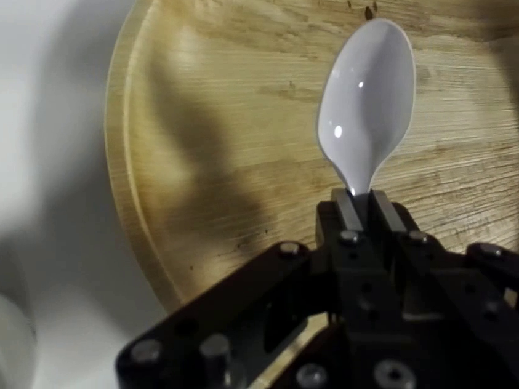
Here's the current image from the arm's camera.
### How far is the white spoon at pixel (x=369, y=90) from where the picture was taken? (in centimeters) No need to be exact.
17

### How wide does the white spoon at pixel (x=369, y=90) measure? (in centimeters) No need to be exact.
4

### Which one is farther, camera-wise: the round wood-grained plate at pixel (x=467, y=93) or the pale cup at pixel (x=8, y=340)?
round wood-grained plate

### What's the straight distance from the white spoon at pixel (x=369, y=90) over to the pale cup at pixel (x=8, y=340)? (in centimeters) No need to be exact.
16

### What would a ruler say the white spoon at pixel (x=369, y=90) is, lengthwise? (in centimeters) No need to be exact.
6

